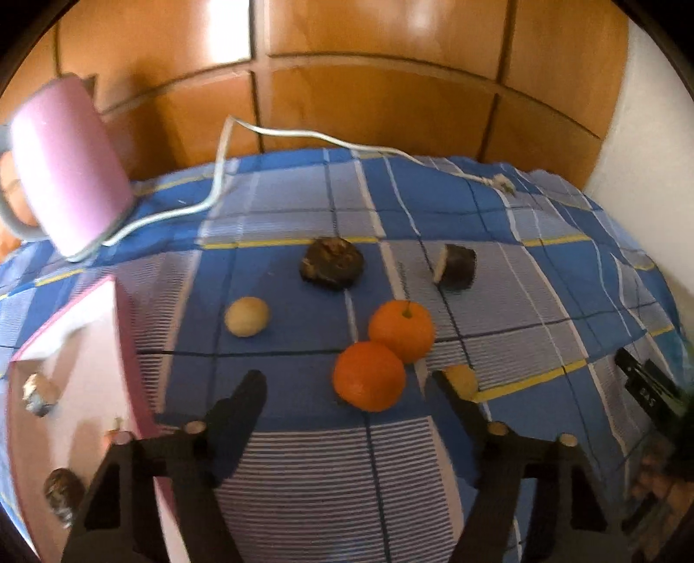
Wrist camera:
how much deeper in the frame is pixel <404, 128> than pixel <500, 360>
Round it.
7 inches.
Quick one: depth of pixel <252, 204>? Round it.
10 inches.
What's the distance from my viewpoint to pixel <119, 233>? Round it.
9 inches.
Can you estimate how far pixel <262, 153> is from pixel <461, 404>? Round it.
17 inches.
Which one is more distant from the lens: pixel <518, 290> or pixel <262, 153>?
Pixel <262, 153>.
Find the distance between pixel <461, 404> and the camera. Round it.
3 inches.
